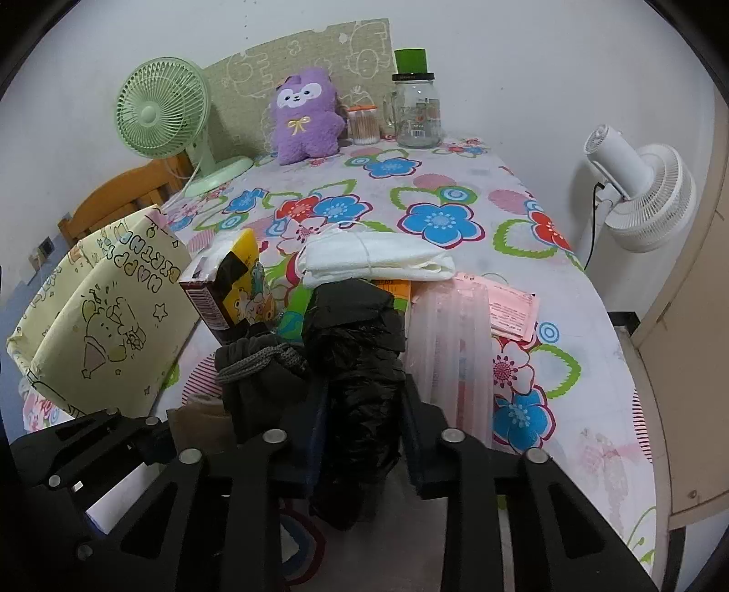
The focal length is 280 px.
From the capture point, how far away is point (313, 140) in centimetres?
42.4

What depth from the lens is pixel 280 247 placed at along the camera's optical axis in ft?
0.836

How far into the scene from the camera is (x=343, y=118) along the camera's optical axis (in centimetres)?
46.1

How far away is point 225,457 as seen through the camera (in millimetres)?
68

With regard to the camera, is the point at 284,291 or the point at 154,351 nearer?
the point at 154,351

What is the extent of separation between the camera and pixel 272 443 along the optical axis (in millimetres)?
72

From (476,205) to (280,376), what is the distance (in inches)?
9.96

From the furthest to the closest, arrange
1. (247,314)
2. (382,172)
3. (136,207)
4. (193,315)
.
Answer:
(136,207) > (382,172) > (193,315) > (247,314)

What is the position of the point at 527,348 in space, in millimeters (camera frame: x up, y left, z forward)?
(-22, -98, 146)

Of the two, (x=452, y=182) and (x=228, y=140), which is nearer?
(x=452, y=182)

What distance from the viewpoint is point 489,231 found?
0.227m

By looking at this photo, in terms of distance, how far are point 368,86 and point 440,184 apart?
0.353m

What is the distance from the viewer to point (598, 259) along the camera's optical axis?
65.6 cm

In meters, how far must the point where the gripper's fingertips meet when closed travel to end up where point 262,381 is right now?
0.048

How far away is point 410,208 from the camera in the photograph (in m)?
0.269

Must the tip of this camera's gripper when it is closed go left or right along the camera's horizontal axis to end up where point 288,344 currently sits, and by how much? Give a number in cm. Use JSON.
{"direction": "left", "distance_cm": 3.6}

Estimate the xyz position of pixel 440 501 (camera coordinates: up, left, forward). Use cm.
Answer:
(-8.5, -3.5, 10.2)

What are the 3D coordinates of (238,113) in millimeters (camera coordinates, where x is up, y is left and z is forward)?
(468, 291, 490)

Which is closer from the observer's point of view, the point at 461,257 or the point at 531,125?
the point at 461,257

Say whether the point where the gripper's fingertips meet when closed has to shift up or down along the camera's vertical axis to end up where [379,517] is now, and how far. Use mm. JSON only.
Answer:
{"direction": "down", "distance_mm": 55}

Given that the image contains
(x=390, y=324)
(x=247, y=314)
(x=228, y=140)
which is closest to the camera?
(x=390, y=324)

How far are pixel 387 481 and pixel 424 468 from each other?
56mm

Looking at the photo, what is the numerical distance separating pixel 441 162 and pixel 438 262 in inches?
11.34

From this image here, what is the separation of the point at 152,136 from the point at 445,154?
0.524 m

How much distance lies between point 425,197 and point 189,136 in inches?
17.44

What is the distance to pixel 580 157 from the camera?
449 mm

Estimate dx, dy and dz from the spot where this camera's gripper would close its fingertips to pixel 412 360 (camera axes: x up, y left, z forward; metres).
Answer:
(0.010, -0.026, 0.019)
